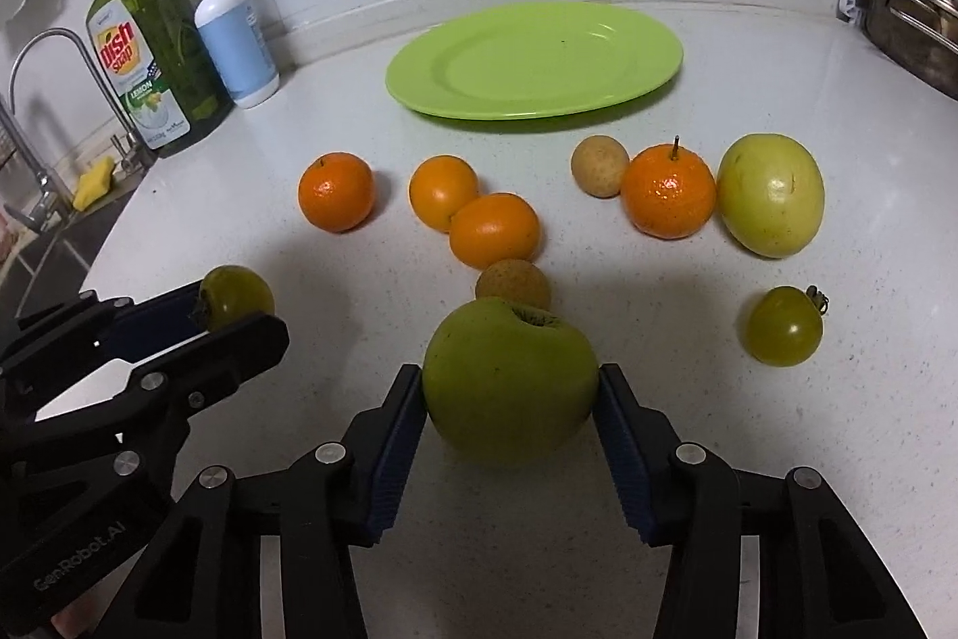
The width across the large green apple at (509, 377) works out to 1.8 inches.
The straight-line distance between the small dark green tomato at (782, 335) and the large green apple at (509, 377) is 3.7 inches.
